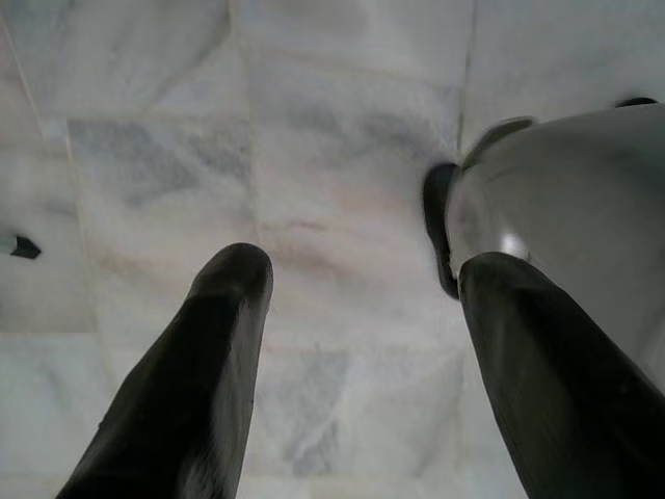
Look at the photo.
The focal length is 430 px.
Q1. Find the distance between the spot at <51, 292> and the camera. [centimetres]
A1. Roughly 66.1cm.

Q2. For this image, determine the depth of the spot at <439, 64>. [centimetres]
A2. 53.7cm.

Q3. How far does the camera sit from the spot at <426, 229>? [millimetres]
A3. Roughly 591mm.

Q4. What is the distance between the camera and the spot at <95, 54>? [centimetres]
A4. Somewhere near 56.6cm.

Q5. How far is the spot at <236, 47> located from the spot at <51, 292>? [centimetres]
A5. Just about 47.4cm.

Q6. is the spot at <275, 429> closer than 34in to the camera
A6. yes

